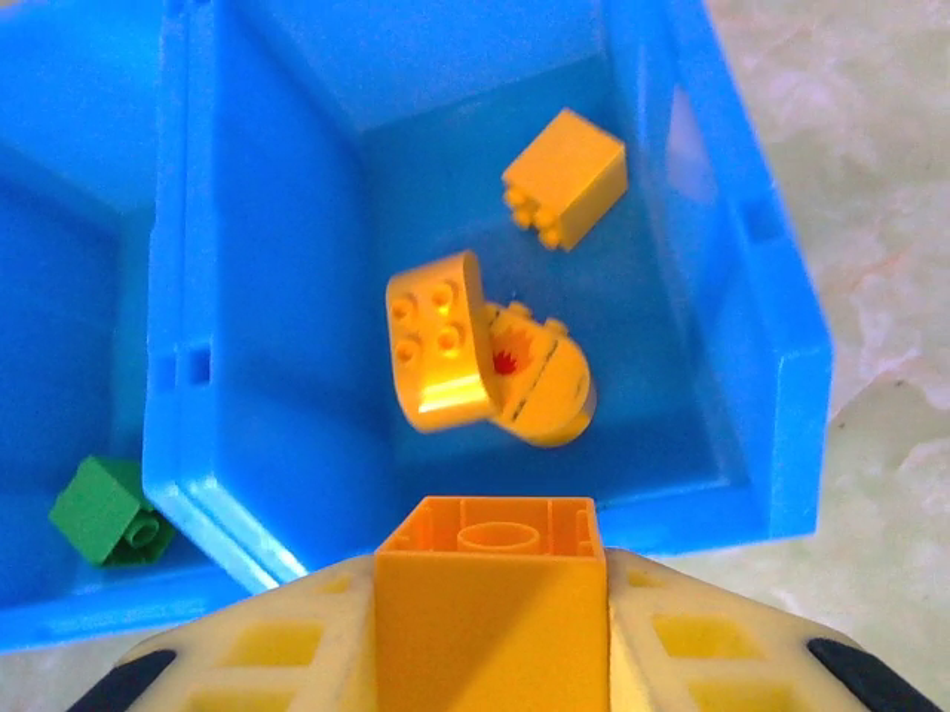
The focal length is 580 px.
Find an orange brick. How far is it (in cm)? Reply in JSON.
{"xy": [490, 579], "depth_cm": 7.6}
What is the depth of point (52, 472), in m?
0.26
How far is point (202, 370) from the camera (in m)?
0.15
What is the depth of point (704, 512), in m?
0.16
